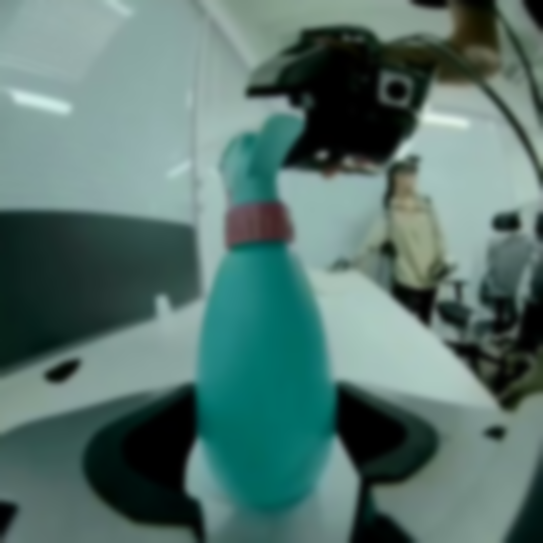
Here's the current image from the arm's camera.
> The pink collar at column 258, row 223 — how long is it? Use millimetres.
roughly 26 millimetres
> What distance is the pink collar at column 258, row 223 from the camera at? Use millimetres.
roughly 67 millimetres
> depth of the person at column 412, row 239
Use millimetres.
roughly 1067 millimetres
